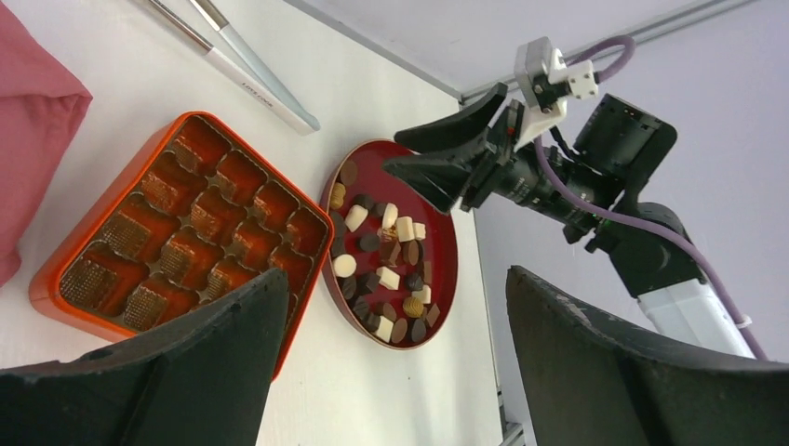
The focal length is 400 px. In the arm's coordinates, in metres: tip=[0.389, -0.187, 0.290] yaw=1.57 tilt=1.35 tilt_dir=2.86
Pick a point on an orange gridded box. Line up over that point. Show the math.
Orange gridded box: pixel (201, 218)
Going straight down, the gripper lands at: (133, 319)
Gap right in the image ≈ 0.031 m
Gap up in the image ≈ 0.086 m
Image right, in the arm's axes = (cos(yaw), sin(yaw)) = (cos(1.57), sin(1.57)) = (0.001, 1.000)
Image up, in the arm's axes = (-sin(yaw), cos(yaw)) = (-1.000, 0.001)
Move = gap right × image right + gap up × image up = 0.031 × (0.001, 1.000) + 0.086 × (-1.000, 0.001) = (-0.086, 0.031) m
Goal = tip + move = (0.389, -0.187) + (-0.086, 0.031) = (0.303, -0.156) m
Distance to move = √((-0.086)² + 0.031²) = 0.091 m
Lined up already (within 0.02 m)? 0.091 ≥ 0.02, so no
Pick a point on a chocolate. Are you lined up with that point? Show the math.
Chocolate: pixel (368, 243)
Going straight down, the gripper lands at: (133, 319)
Gap right in the image ≈ 0.258 m
Gap up in the image ≈ 0.117 m
Image right, in the arm's axes = (cos(yaw), sin(yaw)) = (cos(1.57), sin(1.57)) = (0.001, 1.000)
Image up, in the arm's axes = (-sin(yaw), cos(yaw)) = (-1.000, 0.001)
Move = gap right × image right + gap up × image up = 0.258 × (0.001, 1.000) + 0.117 × (-1.000, 0.001) = (-0.117, 0.258) m
Goal = tip + move = (0.389, -0.187) + (-0.117, 0.258) = (0.272, 0.071) m
Distance to move = √((-0.117)² + 0.258²) = 0.283 m
Lined up (within 0.02 m)? 0.283 ≥ 0.02, so no
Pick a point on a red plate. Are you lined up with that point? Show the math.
Red plate: pixel (376, 183)
Going straight down, the gripper lands at: (133, 319)
Gap right in the image ≈ 0.283 m
Gap up in the image ≈ 0.217 m
Image right, in the arm's axes = (cos(yaw), sin(yaw)) = (cos(1.57), sin(1.57)) = (0.001, 1.000)
Image up, in the arm's axes = (-sin(yaw), cos(yaw)) = (-1.000, 0.001)
Move = gap right × image right + gap up × image up = 0.283 × (0.001, 1.000) + 0.217 × (-1.000, 0.001) = (-0.217, 0.283) m
Goal = tip + move = (0.389, -0.187) + (-0.217, 0.283) = (0.172, 0.096) m
Distance to move = √((-0.217)² + 0.283²) = 0.357 m
Lined up (within 0.02 m)? 0.357 ≥ 0.02, so no
